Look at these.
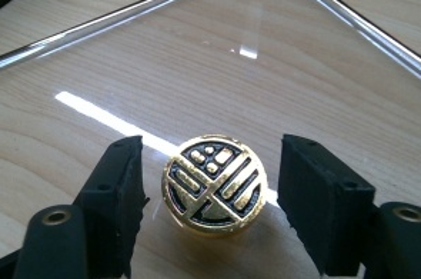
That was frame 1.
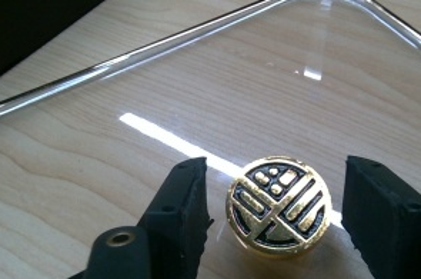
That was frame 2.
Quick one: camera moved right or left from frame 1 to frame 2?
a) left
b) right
a)
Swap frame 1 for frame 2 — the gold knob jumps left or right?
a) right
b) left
a)
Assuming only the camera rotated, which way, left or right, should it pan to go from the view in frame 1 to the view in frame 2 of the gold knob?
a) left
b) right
a)
